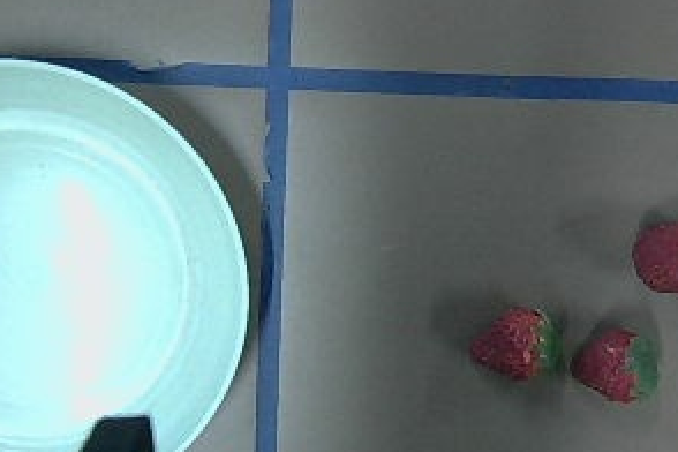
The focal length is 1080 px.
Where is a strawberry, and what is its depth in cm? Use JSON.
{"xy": [515, 347], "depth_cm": 45.3}
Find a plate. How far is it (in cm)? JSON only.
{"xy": [14, 266], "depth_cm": 46.6}
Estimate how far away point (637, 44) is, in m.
0.461
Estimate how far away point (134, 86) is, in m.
0.460
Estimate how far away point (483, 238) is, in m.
0.473
